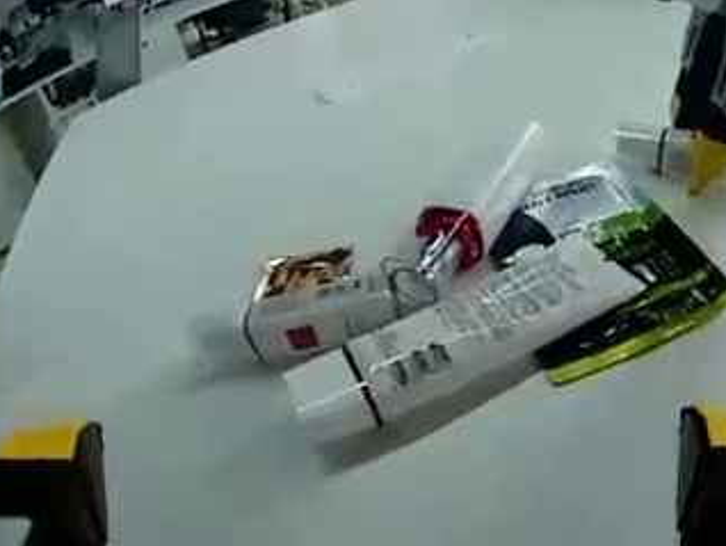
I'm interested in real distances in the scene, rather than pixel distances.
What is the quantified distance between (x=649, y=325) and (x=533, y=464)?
3.74 inches

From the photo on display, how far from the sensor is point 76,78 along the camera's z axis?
2.215m

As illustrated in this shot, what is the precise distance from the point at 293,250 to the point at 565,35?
1.597 ft

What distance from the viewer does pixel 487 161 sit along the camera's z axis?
37.1 cm

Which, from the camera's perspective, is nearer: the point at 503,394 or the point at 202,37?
the point at 503,394

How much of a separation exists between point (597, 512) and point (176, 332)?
271 millimetres

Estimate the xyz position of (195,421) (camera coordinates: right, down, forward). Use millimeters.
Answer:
(-94, 86, 254)

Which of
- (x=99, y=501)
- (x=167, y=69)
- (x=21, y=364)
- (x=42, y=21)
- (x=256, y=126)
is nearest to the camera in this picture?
(x=99, y=501)

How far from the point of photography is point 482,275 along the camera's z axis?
28.1 cm

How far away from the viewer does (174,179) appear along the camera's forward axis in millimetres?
499

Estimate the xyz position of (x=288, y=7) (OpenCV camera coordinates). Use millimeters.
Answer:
(-618, -2069, 3381)

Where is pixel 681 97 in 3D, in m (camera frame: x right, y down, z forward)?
(0.233, -0.120, 0.279)

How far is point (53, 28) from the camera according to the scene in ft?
12.064

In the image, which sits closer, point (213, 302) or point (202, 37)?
point (213, 302)

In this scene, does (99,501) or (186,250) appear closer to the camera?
(99,501)

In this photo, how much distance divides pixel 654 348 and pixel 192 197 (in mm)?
414

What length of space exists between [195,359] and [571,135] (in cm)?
33.6

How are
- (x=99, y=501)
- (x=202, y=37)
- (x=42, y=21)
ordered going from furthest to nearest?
1. (x=42, y=21)
2. (x=202, y=37)
3. (x=99, y=501)

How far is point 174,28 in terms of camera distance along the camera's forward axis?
2.010 metres

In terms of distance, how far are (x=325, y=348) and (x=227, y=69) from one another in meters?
0.737

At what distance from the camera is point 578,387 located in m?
0.210

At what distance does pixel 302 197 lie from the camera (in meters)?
0.401

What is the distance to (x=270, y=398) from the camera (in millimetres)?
255
